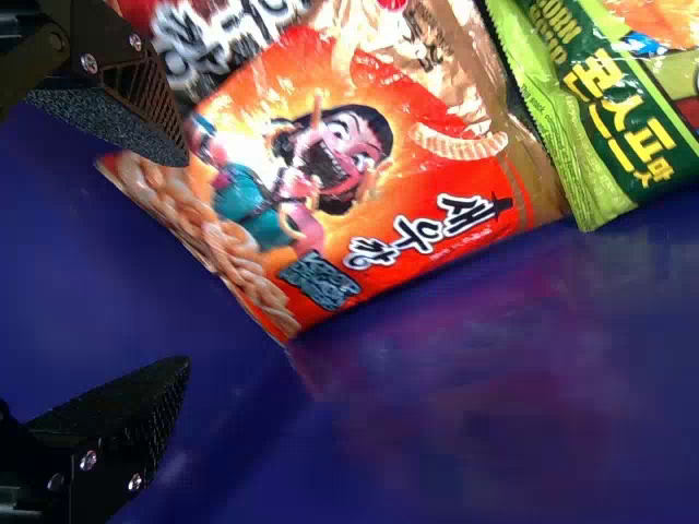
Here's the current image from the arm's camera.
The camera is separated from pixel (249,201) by 23.5cm.
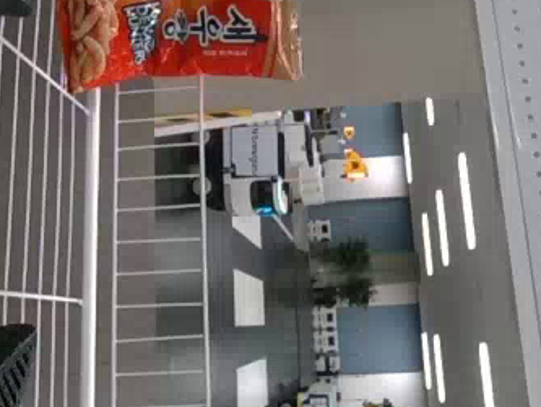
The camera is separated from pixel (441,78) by 211.4cm.
